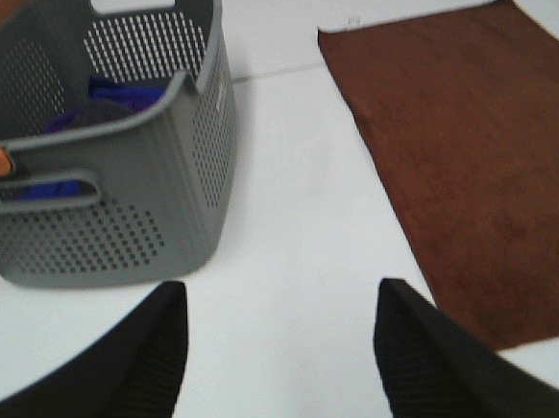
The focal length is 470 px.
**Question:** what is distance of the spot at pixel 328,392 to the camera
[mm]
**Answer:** 388 millimetres.

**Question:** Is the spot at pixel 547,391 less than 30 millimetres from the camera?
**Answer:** No.

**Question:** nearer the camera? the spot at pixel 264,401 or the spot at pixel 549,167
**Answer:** The spot at pixel 264,401.

